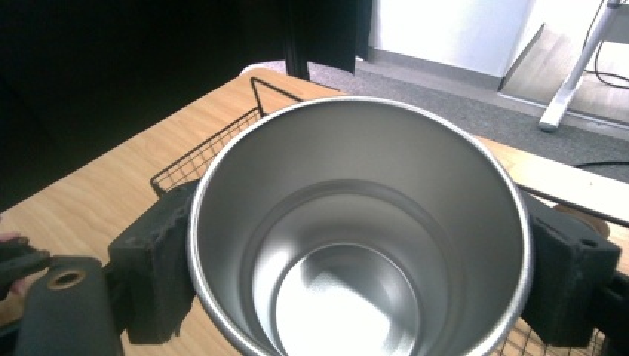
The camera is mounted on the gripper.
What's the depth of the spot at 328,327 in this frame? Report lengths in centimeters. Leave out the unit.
10
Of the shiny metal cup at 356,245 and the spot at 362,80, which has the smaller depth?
shiny metal cup at 356,245
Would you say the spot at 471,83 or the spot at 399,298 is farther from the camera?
spot at 471,83
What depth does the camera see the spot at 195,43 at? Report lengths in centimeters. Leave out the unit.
126
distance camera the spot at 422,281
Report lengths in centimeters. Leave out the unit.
10
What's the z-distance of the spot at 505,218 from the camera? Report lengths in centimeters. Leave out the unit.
8
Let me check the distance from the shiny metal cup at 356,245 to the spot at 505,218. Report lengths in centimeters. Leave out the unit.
5
